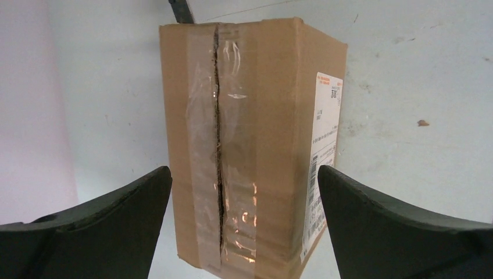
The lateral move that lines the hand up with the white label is 5.6 centimeters right.
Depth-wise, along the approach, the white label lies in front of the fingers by 5.1 centimeters.
